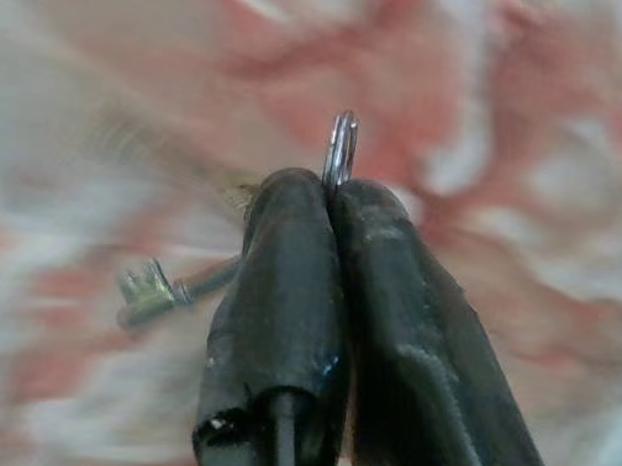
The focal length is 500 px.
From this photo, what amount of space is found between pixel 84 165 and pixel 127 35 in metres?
0.047

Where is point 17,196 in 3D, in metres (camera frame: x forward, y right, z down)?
(0.163, -0.100, -0.013)

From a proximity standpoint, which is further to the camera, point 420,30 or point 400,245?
point 420,30

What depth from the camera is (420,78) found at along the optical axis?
179 millimetres

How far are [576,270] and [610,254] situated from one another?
1.8 cm

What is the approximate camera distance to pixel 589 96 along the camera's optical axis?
0.660 feet

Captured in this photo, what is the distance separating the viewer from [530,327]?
0.867 ft

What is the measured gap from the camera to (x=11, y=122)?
0.494ft

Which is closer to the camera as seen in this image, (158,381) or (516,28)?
(516,28)

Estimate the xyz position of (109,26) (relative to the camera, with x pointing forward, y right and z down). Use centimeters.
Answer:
(14.4, -6.1, -6.2)

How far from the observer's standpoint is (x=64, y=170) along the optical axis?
163mm

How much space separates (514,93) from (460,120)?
0.074 feet

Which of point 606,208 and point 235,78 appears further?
point 606,208

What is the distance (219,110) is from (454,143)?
9.3 centimetres

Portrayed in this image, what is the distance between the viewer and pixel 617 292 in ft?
0.877

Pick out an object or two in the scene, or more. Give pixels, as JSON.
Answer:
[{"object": "key ring", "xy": [342, 147]}]

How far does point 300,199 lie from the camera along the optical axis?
78 mm

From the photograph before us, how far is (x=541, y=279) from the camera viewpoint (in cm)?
24.8
